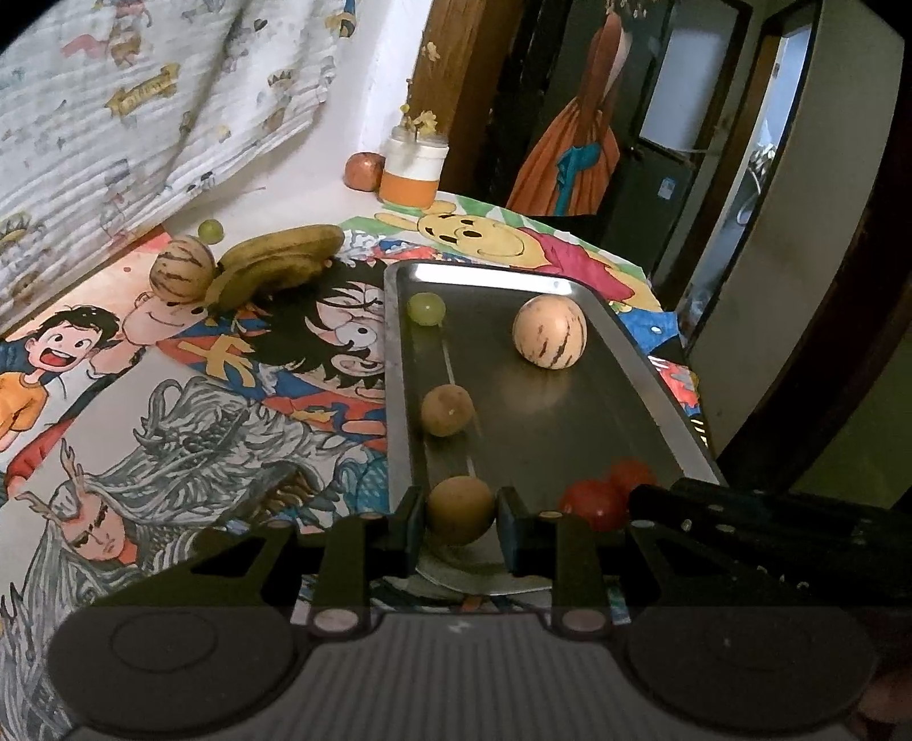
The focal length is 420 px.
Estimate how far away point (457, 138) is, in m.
0.60
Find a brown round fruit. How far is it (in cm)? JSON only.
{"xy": [448, 409], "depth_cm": 21.8}
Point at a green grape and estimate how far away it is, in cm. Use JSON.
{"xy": [426, 308], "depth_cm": 30.3}
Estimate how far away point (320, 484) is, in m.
0.18
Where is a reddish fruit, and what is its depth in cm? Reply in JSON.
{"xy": [363, 170], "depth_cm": 53.4}
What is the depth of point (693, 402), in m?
0.31
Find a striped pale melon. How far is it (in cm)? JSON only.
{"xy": [549, 332], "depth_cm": 27.9}
